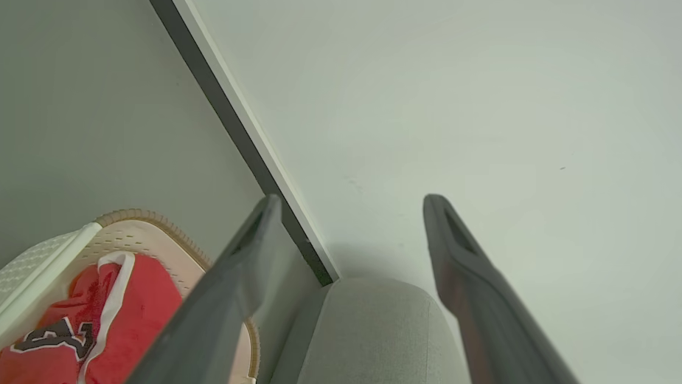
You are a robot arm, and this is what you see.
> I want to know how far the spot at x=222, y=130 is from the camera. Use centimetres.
68.8 centimetres
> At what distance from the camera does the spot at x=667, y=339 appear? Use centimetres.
84.6 centimetres
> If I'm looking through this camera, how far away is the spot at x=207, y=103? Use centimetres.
65.9 centimetres
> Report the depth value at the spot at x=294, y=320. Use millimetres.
788 millimetres
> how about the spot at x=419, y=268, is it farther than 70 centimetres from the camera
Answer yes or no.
yes
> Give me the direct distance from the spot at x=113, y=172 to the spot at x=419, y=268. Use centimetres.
64.8 centimetres
